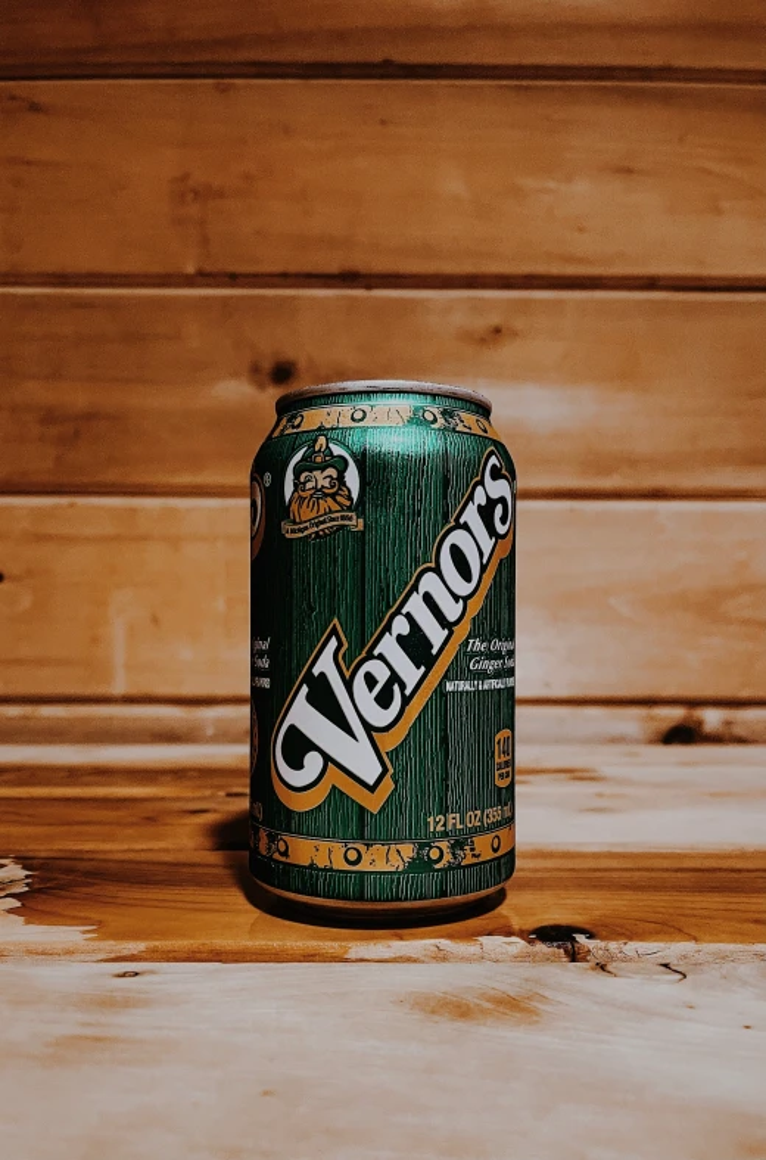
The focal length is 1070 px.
how long the can lid is? Round it. Reply in plain English. -> around 0.05 m
In this image, is the vernors can at 383,647 narrower than 0.04 m? -> No.
